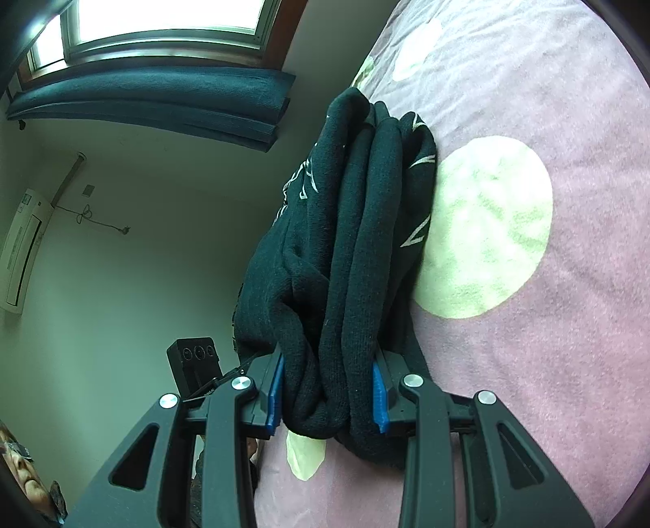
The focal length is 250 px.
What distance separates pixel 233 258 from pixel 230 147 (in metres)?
0.583

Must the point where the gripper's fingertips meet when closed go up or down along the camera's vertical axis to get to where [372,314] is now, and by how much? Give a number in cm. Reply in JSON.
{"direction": "up", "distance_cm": 2.0}

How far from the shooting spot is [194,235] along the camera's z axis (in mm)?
1189

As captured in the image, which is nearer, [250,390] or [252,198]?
[250,390]

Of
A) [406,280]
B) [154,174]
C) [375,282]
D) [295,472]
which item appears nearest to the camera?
[375,282]

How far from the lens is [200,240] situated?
120.3cm

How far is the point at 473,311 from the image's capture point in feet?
0.300

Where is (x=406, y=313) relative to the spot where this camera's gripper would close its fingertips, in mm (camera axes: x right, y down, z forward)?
(42, -15, 4)

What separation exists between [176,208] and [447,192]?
1.411 meters

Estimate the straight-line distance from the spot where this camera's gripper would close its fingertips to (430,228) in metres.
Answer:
0.086

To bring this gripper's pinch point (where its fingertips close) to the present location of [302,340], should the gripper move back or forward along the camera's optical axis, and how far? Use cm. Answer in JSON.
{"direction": "back", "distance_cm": 2.8}

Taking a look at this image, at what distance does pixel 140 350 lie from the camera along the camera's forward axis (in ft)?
3.056

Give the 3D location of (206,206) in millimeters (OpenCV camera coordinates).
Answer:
(-680, -375, 1245)

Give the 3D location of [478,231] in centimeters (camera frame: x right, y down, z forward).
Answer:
(6.8, -1.9, 9.8)

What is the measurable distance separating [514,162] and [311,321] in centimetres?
11.9

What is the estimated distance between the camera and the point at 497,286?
0.082 m

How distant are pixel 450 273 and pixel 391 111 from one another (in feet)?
0.691

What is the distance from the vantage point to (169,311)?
1.052m

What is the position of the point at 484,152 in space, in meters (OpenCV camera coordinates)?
(0.080, -0.062, 0.099)

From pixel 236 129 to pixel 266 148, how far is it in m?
0.116

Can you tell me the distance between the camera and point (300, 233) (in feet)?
0.446

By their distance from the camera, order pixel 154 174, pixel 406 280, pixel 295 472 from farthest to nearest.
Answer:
1. pixel 154 174
2. pixel 295 472
3. pixel 406 280

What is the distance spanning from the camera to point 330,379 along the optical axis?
0.318ft

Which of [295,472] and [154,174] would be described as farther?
[154,174]

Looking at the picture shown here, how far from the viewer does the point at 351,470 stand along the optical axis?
125 millimetres

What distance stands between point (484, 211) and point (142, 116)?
37.53 inches

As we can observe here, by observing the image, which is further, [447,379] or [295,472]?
[295,472]
